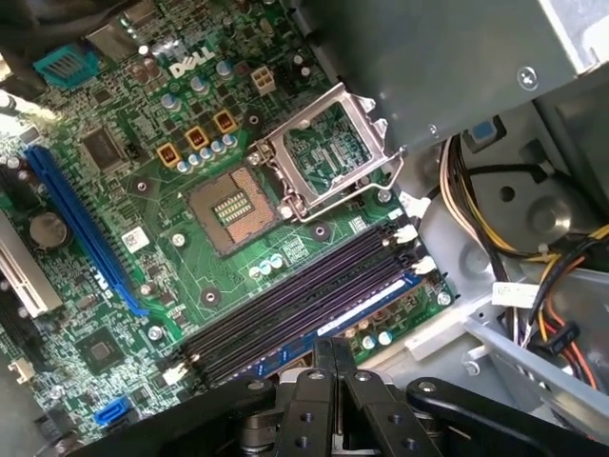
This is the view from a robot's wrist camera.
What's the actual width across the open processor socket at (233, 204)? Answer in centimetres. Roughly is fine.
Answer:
Approx. 4 cm.
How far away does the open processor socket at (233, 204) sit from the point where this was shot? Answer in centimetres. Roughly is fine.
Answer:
Approx. 22 cm.
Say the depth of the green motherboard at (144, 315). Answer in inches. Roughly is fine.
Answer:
Approx. 9 in.
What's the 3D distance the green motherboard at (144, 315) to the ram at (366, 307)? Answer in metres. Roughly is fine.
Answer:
Approx. 0.13 m.
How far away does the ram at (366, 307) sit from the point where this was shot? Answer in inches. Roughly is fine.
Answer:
Approx. 8 in.
